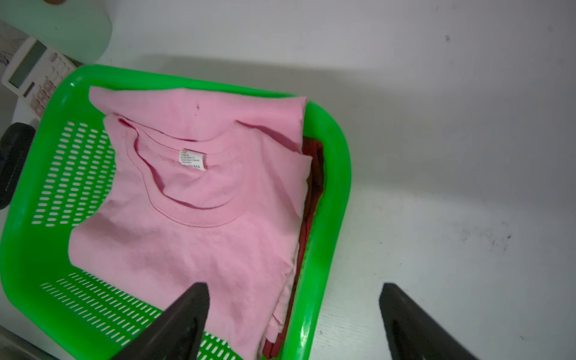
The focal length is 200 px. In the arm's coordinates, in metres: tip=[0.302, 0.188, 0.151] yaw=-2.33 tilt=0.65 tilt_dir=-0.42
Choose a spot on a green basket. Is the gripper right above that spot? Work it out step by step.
Green basket: at (91, 316)
Spot straight below the gripper: (307, 265)
Error right in the picture: about -0.225 m
Error up in the picture: about -0.065 m
Picture right, in the arm's axes = (cos(yaw), sin(yaw)) = (cos(-2.33), sin(-2.33)) = (-0.688, -0.725)
Picture up, in the arm's axes = (-sin(yaw), cos(yaw)) = (0.725, -0.688)
Move = error right * picture right + error up * picture up = -0.225 * (-0.688, -0.725) + (-0.065) * (0.725, -0.688) = (0.108, 0.208) m
New position = tip + move = (0.302, 0.188) + (0.108, 0.208) = (0.410, 0.396) m
Distance to move = sqrt(0.108^2 + 0.208^2) = 0.234 m
Lined up (within 0.02 m)? 0.234 >= 0.02, so no
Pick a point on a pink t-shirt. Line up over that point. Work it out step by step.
Pink t-shirt: at (184, 225)
Spot straight below the gripper: (307, 265)
Error right in the picture: about -0.133 m
Error up in the picture: about 0.021 m
Picture right, in the arm's axes = (cos(yaw), sin(yaw)) = (cos(-2.33), sin(-2.33)) = (-0.688, -0.725)
Picture up, in the arm's axes = (-sin(yaw), cos(yaw)) = (0.725, -0.688)
Move = error right * picture right + error up * picture up = -0.133 * (-0.688, -0.725) + 0.021 * (0.725, -0.688) = (0.107, 0.082) m
New position = tip + move = (0.302, 0.188) + (0.107, 0.082) = (0.409, 0.270) m
Distance to move = sqrt(0.107^2 + 0.082^2) = 0.135 m
Already lined up (within 0.02 m)? 0.135 >= 0.02, so no
